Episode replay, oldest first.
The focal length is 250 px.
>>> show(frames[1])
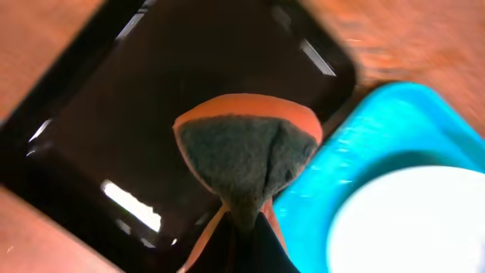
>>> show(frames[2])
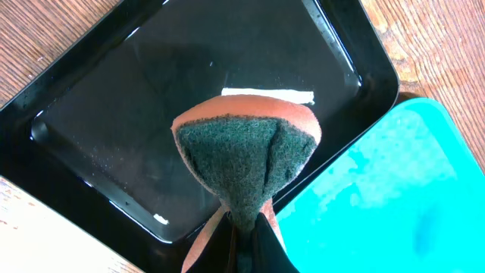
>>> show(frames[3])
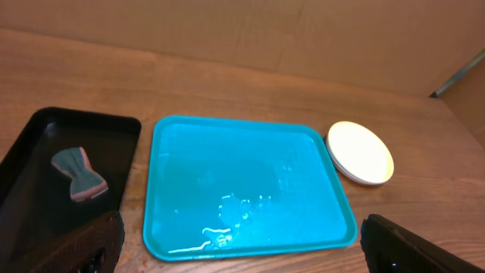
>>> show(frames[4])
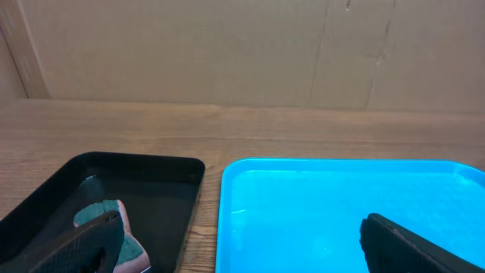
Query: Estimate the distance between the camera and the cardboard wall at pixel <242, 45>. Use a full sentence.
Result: The distance from the camera to the cardboard wall at pixel <242, 45> is 55.7cm.
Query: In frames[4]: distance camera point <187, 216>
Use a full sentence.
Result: Seen from the camera, point <187, 216> lies at a depth of 30.5cm.
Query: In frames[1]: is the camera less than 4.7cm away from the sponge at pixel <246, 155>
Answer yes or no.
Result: No.
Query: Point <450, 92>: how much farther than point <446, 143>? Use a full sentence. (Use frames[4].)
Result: The offset in depth of point <450, 92> relative to point <446, 143> is 11.6cm.
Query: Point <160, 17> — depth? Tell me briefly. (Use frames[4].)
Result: The image puts point <160, 17> at a depth of 53.0cm.
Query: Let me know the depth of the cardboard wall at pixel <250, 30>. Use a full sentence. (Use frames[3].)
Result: The cardboard wall at pixel <250, 30> appears at a camera distance of 68.8cm.
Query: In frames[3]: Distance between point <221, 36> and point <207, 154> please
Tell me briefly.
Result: Measured point to point, point <221, 36> and point <207, 154> are 35.9cm apart.
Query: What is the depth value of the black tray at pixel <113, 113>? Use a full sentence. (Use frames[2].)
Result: Seen from the camera, the black tray at pixel <113, 113> lies at a depth of 20.5cm.
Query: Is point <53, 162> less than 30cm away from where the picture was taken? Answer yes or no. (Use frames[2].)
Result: Yes.
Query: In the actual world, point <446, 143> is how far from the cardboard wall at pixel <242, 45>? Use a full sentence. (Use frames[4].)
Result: The distance separating point <446, 143> and the cardboard wall at pixel <242, 45> is roughly 47.0cm.
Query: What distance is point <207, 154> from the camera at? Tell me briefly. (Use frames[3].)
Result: Point <207, 154> has a depth from the camera of 52.9cm.
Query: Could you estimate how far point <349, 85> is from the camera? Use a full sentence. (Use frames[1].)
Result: The distance from the camera to point <349, 85> comes out to 23.7cm.
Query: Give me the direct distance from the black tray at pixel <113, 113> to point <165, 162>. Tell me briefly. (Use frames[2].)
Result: Straight-line distance, the black tray at pixel <113, 113> to point <165, 162>: 6.0cm.
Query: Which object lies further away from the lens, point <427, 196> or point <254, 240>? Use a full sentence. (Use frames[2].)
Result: Between point <427, 196> and point <254, 240>, the one lying at greater depth is point <427, 196>.
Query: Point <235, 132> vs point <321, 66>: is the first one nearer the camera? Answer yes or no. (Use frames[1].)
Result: Yes.
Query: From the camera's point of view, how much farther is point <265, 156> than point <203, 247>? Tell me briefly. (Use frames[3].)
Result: Point <265, 156> is farther from the camera than point <203, 247> by 15.5cm.
